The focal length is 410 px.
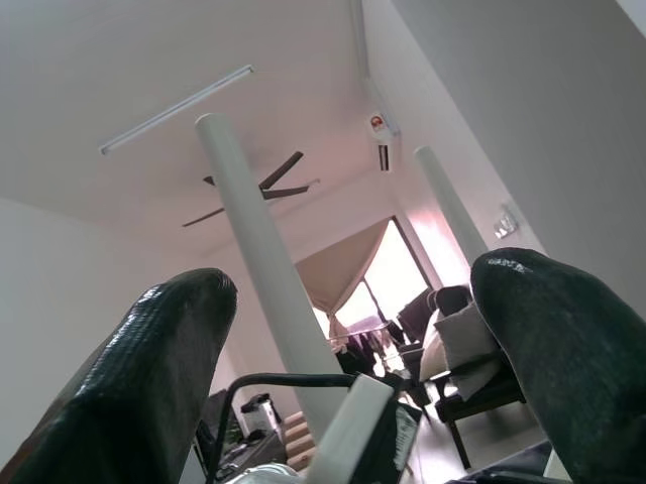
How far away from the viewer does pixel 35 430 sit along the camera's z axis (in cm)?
6.0

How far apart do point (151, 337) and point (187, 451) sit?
26 millimetres

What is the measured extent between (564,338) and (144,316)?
71 mm

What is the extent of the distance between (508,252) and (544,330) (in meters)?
0.021

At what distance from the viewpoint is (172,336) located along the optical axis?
0.228 ft

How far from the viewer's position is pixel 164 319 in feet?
0.229

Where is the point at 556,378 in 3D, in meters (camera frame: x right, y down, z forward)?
(0.041, 0.025, 0.072)

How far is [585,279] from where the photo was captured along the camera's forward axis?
0.072 metres

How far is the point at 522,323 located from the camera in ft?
0.262

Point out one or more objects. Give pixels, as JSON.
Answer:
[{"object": "ceiling fan", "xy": [267, 187]}]

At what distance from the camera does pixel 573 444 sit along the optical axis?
0.069m

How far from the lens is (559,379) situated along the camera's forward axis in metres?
0.071

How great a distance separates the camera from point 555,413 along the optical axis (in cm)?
7.2

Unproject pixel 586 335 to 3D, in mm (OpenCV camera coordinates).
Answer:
(42, 16, 65)

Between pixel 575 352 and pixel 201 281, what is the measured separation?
2.74 inches
